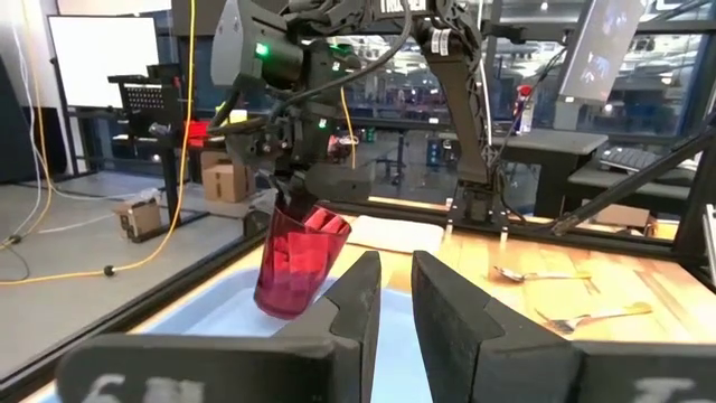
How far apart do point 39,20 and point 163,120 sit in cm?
237.0

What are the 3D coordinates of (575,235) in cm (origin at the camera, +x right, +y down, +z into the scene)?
(45.0, 6.4, 75.4)

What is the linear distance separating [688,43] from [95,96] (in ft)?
16.985

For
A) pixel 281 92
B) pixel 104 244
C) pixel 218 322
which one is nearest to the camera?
pixel 281 92

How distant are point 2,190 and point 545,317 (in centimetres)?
487.3

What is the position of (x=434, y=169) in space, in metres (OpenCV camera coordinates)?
(0.702, -0.338, 3.468)

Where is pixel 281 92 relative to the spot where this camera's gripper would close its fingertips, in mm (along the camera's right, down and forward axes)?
(-84, -123, 225)

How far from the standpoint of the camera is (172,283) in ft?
1.514

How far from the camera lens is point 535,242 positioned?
74.7 cm

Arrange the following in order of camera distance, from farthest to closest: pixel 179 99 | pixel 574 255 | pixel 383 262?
pixel 179 99 → pixel 574 255 → pixel 383 262

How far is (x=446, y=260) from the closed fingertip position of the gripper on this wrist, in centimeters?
54.9

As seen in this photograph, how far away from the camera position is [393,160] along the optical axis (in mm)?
3510

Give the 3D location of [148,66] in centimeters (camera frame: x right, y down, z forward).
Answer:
(-128.9, -83.7, 217.0)

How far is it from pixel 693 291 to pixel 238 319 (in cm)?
69.6

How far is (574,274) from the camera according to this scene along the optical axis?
60.7 centimetres

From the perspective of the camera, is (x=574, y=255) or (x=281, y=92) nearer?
(x=281, y=92)

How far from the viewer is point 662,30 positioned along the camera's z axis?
3.024m

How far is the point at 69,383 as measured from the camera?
0.118ft

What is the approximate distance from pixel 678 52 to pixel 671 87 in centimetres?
29.0

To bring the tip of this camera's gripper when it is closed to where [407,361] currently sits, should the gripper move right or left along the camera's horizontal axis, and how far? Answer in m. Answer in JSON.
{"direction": "right", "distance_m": 0.039}

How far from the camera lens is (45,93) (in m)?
3.490

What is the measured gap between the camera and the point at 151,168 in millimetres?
3881

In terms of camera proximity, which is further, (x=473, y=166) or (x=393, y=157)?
(x=393, y=157)

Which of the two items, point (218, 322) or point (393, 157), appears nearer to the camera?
point (218, 322)

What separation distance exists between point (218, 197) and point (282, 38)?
3534mm

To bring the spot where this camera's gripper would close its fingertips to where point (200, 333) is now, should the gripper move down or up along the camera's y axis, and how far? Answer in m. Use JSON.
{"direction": "down", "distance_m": 0.121}

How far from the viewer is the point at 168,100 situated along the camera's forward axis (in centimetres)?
218.5
